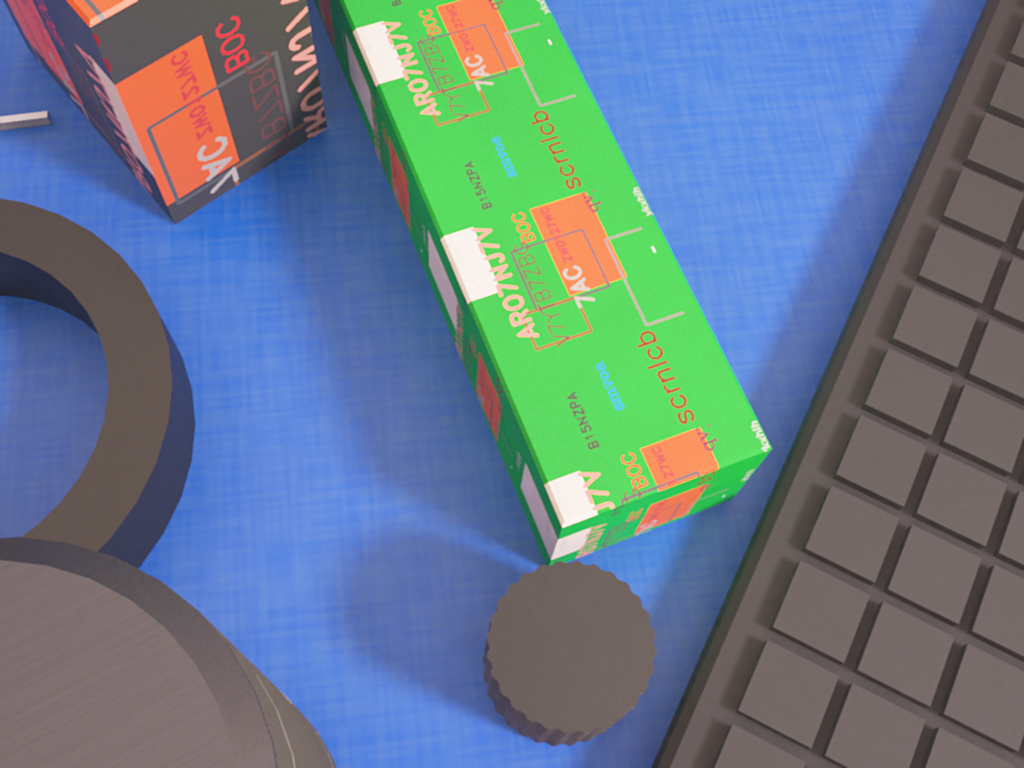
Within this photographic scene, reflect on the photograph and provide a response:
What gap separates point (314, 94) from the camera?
28.0cm

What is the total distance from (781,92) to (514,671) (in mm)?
180

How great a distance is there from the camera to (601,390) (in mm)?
231

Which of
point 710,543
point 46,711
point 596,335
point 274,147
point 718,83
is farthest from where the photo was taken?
point 718,83

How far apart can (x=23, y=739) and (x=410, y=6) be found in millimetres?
193

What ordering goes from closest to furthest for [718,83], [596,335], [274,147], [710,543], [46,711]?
[46,711] < [596,335] < [710,543] < [274,147] < [718,83]

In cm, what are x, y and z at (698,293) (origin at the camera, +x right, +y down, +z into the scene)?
(4.7, -2.3, 28.3)

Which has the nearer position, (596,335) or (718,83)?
(596,335)

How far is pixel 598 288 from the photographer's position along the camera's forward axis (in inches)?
9.46

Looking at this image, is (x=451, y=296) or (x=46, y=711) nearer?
(x=46, y=711)

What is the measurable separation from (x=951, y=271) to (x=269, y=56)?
169mm

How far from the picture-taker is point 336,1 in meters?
0.273

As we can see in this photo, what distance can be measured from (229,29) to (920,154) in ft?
0.588

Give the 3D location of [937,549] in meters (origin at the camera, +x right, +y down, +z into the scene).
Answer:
(0.092, 0.036, 0.242)

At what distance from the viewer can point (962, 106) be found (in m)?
0.293

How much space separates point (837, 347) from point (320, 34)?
6.40 inches

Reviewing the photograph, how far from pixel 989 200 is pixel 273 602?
0.649 feet

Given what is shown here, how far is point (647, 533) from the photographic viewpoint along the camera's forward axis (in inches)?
10.14

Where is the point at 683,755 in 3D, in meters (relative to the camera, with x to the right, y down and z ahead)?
(0.035, 0.075, 0.226)

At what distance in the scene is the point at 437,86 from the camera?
0.259m

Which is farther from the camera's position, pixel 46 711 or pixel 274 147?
pixel 274 147

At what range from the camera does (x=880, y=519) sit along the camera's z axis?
24.4cm

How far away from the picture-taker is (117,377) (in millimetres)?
240
